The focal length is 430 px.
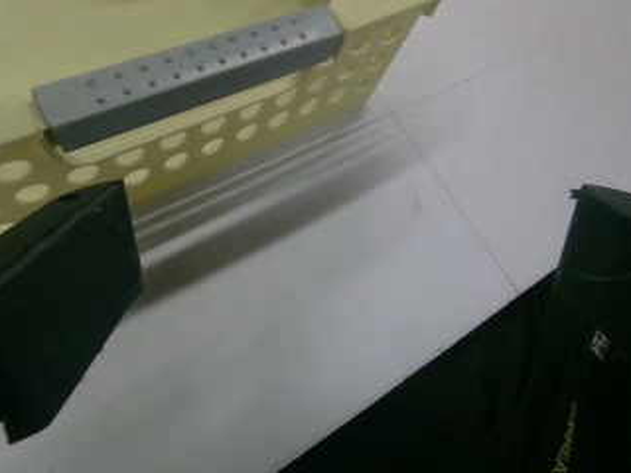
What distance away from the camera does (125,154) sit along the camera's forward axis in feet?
0.447

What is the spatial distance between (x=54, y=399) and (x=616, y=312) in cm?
9.5

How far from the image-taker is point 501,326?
0.210 meters

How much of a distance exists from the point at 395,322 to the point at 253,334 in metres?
0.058

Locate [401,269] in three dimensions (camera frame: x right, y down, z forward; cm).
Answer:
(3.7, 1.4, 18.4)

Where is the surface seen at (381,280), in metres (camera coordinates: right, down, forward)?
(0.028, 0.019, 0.180)

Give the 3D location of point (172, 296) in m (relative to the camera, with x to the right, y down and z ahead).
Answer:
(-0.054, 0.023, 0.162)

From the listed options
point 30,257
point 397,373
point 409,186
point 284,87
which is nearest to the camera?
point 30,257

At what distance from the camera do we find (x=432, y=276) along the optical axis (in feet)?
0.611

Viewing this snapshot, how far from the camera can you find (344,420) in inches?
6.32

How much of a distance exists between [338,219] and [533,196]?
0.344ft

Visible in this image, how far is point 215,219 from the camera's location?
0.175m

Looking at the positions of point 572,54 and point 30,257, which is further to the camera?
point 572,54

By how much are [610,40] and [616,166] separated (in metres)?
0.100

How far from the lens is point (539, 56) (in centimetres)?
25.2

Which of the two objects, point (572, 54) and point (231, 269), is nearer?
point (231, 269)

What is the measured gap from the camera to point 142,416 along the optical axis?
14.8 centimetres

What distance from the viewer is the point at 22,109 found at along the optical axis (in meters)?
0.091

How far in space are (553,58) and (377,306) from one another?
19.5 centimetres

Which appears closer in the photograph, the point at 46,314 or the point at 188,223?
the point at 46,314

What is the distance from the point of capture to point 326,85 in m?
0.169

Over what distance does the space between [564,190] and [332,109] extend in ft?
0.424

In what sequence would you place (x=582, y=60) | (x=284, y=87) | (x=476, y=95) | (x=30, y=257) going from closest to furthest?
(x=30, y=257)
(x=284, y=87)
(x=476, y=95)
(x=582, y=60)
